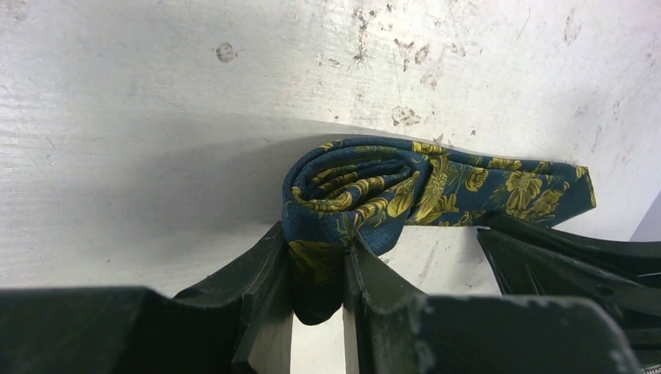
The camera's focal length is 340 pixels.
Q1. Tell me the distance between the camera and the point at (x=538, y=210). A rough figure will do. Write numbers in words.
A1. Twenty-nine centimetres.

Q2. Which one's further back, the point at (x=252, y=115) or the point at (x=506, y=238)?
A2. The point at (x=506, y=238).

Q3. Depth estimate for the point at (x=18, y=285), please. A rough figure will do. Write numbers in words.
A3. Twelve centimetres.

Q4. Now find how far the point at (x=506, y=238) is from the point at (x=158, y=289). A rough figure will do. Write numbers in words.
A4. Twenty-three centimetres.

